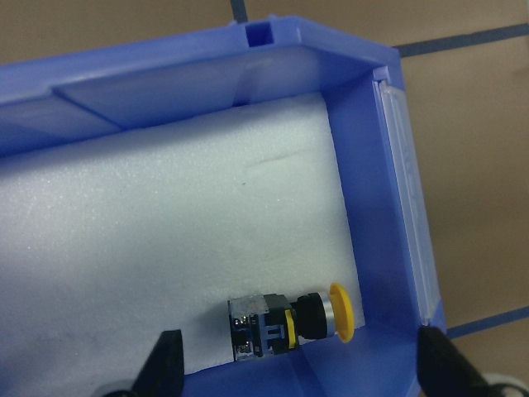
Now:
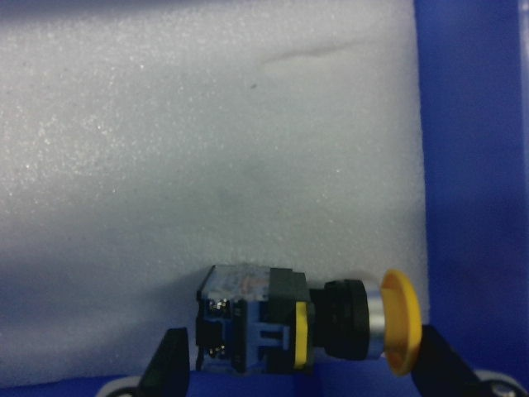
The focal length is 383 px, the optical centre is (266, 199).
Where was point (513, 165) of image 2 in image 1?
[391, 218]
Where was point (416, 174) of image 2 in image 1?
[343, 222]
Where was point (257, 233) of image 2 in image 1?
[255, 271]
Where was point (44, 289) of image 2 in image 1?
[121, 328]
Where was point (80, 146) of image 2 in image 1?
[138, 233]
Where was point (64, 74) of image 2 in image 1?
[123, 189]
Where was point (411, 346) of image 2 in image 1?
[352, 323]
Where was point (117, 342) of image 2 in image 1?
hidden
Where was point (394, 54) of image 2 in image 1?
[322, 155]
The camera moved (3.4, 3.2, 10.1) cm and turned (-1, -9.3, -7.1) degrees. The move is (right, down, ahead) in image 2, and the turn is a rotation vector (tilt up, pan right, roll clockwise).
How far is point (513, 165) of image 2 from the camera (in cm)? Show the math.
Match in image 1: (391, 218)
Lens distortion: small
Corrected for the turn = (391, 218) rotated by (1, 9.3, 7.1) degrees = (461, 233)
Shift in y = 233 - 165 = 68 px
Pixels from centre = 233 - 199 = 34 px
Depth = (focal length * move down - pixels from centre * move ahead) / shift = (383 * 3.2 - 34 * 10.1) / 68 = (1225.6 - 343.4) / 68 = 882.2 / 68 = 13.0 cm
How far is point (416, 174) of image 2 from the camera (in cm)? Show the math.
Match in image 1: (343, 222)
Lens distortion: small
Corrected for the turn = (343, 222) rotated by (1, 9.3, 7.1) degrees = (407, 230)
Shift in y = 230 - 174 = 56 px
Pixels from centre = 230 - 199 = 31 px
Depth = (focal length * move down - pixels from centre * move ahead) / shift = (383 * 3.2 - 31 * 10.1) / 56 = (1225.6 - 313.1) / 56 = 912.5 / 56 = 16.3 cm
